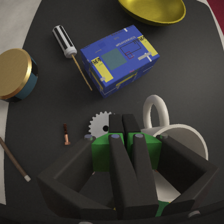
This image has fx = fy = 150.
* **the gear horizontal offset from tool tip (millimeters; use signs: + is left):** +22
* **the can offset from the fingertips along pointing direction (millimeters):** 74
* **the can side relative to gripper (left/right):** left
* **the bowl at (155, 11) offset from gripper (L/R) (millimeters; use signs: + is left):** -84
* **the box at (118, 60) distance (gripper tips) (millimeters):** 86
* **the gear depth along approach from the jaw tips (millimeters):** 68
